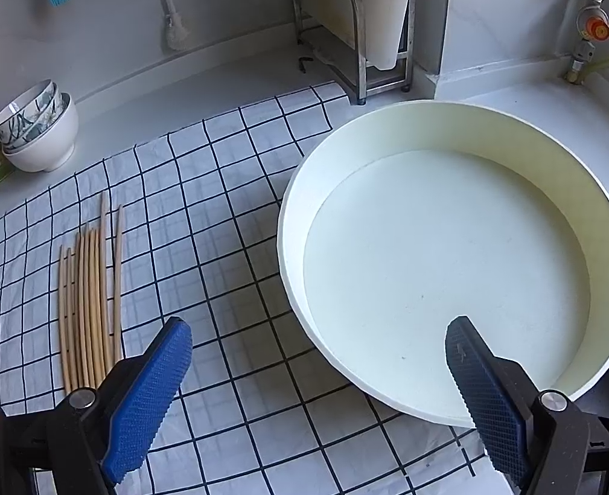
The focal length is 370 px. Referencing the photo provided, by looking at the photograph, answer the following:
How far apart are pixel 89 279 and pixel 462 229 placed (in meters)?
0.372

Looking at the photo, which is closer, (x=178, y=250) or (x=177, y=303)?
(x=177, y=303)

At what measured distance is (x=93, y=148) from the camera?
48.2cm

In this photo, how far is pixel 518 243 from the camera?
294mm

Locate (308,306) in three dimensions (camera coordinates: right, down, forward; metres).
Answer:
(0.003, 0.045, 0.281)

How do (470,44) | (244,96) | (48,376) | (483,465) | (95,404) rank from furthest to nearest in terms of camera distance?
(244,96)
(470,44)
(48,376)
(483,465)
(95,404)

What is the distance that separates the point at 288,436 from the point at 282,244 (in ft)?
0.478

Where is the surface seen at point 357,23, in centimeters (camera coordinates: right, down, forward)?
(5.7, -24.6, 35.3)

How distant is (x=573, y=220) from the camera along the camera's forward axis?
0.290 metres

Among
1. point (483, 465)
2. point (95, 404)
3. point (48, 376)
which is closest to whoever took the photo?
point (95, 404)

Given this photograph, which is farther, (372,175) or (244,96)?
(244,96)

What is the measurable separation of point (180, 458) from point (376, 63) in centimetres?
43.7

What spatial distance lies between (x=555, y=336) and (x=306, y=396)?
20.7 centimetres

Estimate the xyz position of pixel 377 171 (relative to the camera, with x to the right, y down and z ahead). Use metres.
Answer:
(0.071, -0.074, 0.353)

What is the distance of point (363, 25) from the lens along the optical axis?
1.158 ft

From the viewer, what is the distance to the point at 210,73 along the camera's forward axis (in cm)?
54.2

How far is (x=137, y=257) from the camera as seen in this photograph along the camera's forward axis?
0.362m

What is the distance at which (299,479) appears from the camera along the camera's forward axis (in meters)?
0.235

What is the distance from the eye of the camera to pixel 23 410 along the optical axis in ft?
0.902

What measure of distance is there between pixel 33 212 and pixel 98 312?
0.217 m

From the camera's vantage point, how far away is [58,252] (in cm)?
37.7

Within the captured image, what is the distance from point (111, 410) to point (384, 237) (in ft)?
0.893

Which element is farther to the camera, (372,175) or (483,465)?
(372,175)
